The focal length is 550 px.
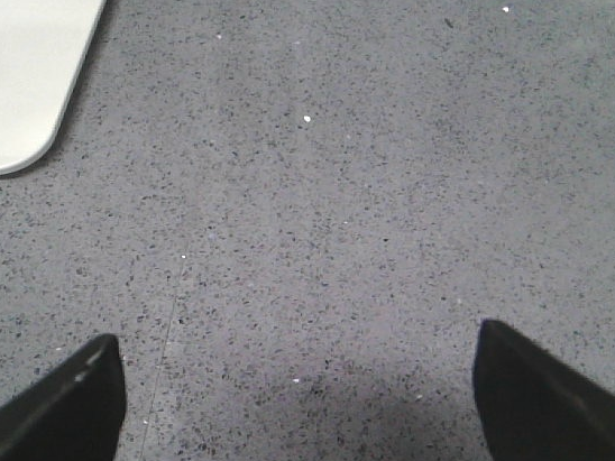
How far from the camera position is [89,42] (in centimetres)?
38.4

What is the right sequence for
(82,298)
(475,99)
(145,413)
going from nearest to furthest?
1. (145,413)
2. (82,298)
3. (475,99)

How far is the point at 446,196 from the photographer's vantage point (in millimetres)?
358

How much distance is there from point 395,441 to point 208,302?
12.3 centimetres

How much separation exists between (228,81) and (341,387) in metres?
0.222

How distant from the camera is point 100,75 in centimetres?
37.9

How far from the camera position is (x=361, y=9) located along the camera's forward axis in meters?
0.434

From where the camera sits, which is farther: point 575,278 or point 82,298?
point 575,278

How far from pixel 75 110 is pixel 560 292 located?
0.326 m

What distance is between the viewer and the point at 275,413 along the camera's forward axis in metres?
0.286

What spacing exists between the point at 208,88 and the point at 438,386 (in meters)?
0.244

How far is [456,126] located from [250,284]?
0.184m

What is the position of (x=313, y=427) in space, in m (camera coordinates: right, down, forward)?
(0.003, 0.100, 0.284)

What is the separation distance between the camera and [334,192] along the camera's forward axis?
1.155 ft

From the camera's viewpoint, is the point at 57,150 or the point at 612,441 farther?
the point at 57,150

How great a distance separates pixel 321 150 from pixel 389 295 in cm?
10.8

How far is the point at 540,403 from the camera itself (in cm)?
8.9

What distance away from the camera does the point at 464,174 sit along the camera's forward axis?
367mm

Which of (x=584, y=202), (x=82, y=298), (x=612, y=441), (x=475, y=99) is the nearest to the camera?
(x=612, y=441)

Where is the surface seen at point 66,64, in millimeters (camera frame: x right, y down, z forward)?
(-167, -115, 380)

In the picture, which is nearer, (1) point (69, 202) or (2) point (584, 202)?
(1) point (69, 202)

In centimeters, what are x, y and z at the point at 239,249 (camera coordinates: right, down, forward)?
(-4.0, 1.1, 32.7)

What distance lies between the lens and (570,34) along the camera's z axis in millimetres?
442
